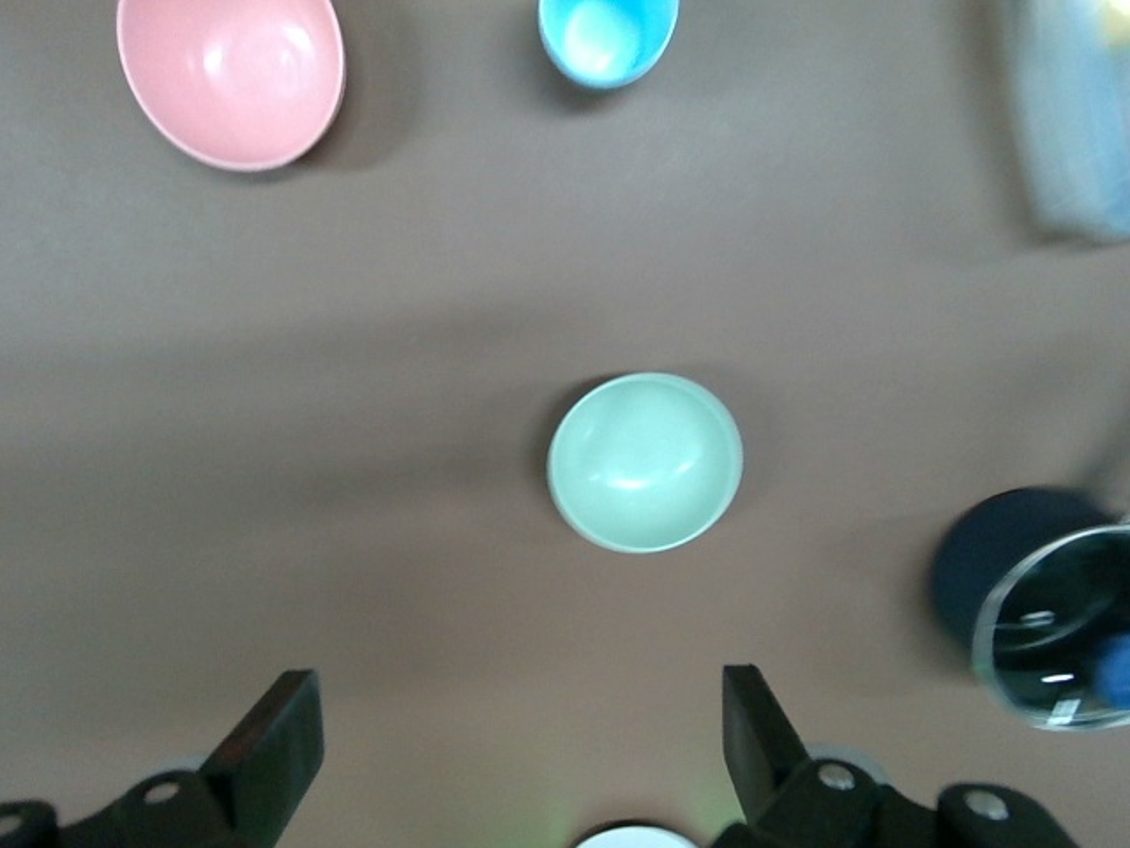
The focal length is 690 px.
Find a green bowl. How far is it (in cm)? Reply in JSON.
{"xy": [645, 461], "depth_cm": 53.8}
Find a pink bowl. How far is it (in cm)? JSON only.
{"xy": [230, 75], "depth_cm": 44.9}
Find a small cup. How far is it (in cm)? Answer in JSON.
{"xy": [606, 36], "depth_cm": 44.7}
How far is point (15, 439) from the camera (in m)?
0.539
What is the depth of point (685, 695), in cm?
60.5
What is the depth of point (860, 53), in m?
0.454
